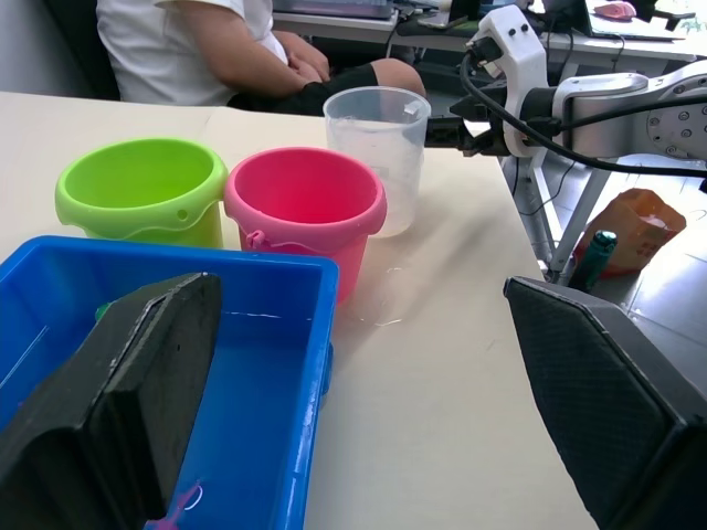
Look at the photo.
Measure the straight-line distance from the spot at (x=390, y=354) to the spot at (x=377, y=380). Use cm. Number only. -> 2.5
Measure the straight-line distance from the spot at (x=683, y=432) to the spot at (x=646, y=362). Use cm. Number only. -> 1.0
Measure the straight-line distance from the spot at (x=520, y=293) to the spot at (x=654, y=112). Use cm. Number only. -> 31.3
camera to the spot at (x=390, y=354) distance pls
Use cm. Number only. -> 32.3
